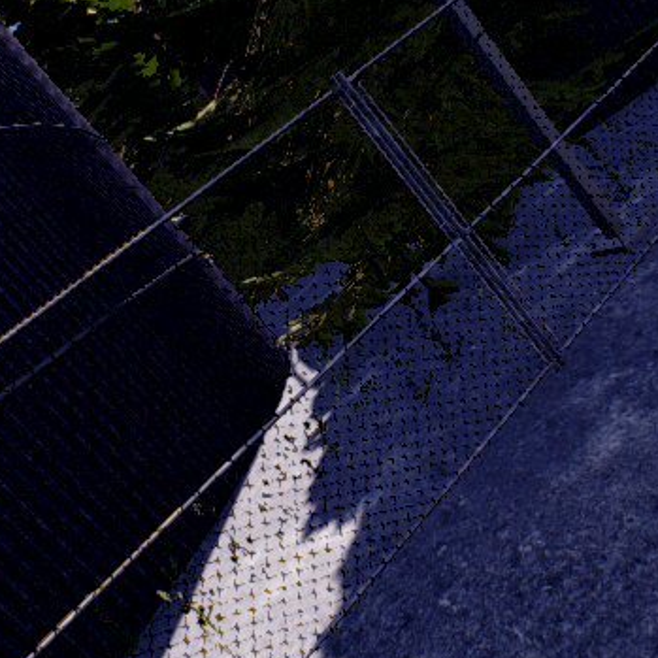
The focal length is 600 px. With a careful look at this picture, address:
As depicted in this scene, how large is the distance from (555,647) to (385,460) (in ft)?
9.70

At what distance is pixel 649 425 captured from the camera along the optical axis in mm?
4017

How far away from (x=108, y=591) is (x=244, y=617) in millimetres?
2098

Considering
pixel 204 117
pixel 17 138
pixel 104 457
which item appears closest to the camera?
pixel 104 457

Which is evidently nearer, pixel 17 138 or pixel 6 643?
pixel 6 643

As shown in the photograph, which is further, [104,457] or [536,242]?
[536,242]

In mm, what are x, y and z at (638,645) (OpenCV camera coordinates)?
(1579, 1583, 3181)

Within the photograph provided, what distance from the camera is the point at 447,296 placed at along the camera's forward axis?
886 cm

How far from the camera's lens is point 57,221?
345 inches

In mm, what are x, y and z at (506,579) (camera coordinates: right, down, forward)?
(1129, 1548, 3947)

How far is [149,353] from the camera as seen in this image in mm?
8872

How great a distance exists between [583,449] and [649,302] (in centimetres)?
167

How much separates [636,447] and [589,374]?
41.1 inches

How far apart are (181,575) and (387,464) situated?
318 centimetres

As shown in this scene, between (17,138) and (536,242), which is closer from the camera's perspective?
(536,242)

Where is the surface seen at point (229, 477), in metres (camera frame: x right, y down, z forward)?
(-1.37, 2.02, 8.88)

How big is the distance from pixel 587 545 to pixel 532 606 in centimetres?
48

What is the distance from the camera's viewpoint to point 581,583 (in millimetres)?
3571

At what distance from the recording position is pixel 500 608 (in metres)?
3.82

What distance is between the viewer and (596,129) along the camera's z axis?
10.8m

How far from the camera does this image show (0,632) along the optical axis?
21.2 feet

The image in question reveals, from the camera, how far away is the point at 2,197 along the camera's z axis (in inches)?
324

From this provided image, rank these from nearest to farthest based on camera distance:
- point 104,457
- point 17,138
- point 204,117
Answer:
point 104,457 → point 17,138 → point 204,117
